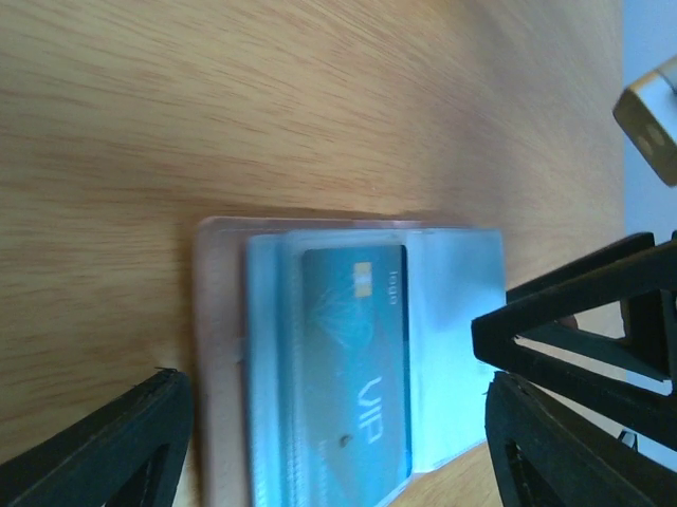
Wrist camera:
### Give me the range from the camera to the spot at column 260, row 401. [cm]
10.7 cm

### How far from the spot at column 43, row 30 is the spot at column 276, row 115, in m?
0.058 m

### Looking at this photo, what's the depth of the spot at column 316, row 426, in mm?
116 mm

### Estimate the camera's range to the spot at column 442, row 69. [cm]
19.8 cm

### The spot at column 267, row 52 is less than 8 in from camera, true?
yes

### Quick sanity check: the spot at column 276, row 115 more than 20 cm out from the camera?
no

